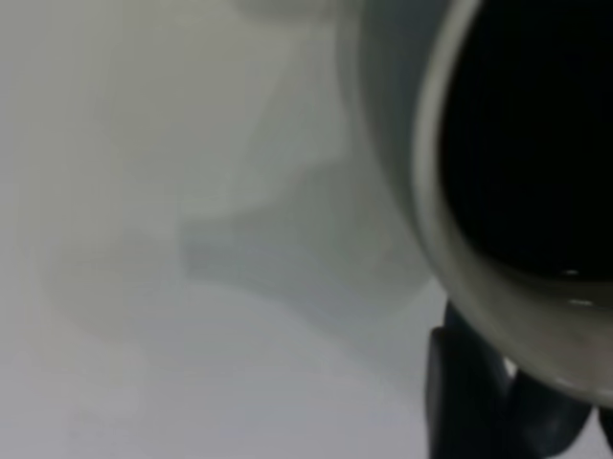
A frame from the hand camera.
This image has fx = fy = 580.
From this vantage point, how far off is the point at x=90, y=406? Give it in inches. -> 9.0
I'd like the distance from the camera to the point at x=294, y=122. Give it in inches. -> 6.9
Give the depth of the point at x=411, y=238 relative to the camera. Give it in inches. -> 7.4
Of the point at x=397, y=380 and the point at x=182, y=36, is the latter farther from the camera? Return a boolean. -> False
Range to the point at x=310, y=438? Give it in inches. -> 8.9
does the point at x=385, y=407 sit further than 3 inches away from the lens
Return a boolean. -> True
